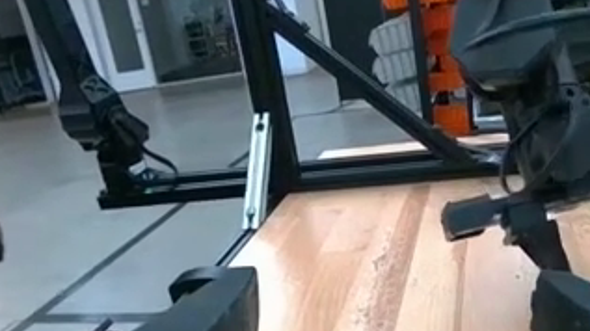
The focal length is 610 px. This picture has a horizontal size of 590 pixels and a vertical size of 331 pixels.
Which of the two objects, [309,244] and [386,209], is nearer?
[309,244]

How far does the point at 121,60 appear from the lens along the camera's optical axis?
5.27 meters

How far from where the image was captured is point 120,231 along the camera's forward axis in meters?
3.26

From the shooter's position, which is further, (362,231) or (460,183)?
(460,183)

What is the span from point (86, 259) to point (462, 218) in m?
2.85

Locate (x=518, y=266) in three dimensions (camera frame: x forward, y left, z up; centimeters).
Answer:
(47.5, -18.2, -8.2)

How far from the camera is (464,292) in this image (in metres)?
0.46

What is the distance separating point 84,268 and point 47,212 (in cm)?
111.7

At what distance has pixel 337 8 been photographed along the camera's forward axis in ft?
15.84

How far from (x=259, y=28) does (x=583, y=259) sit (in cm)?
43.2

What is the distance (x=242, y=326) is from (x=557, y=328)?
0.05m

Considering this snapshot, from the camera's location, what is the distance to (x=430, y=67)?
263.0cm

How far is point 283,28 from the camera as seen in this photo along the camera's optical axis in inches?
27.71

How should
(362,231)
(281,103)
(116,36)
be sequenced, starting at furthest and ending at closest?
(116,36)
(281,103)
(362,231)

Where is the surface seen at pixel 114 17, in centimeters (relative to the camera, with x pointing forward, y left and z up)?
(518.3, 150.3, 123.7)

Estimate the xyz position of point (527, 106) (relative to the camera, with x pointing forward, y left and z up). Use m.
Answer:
(0.367, -0.145, 0.036)

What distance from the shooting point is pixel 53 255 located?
3.11 metres

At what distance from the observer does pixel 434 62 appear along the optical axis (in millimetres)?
2614

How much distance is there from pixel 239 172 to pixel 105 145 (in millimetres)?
181

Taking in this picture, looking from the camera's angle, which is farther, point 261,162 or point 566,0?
point 261,162

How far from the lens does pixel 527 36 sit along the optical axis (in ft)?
1.10

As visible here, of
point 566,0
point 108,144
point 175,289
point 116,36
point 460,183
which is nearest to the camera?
point 566,0

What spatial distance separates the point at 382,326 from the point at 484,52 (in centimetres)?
20.8
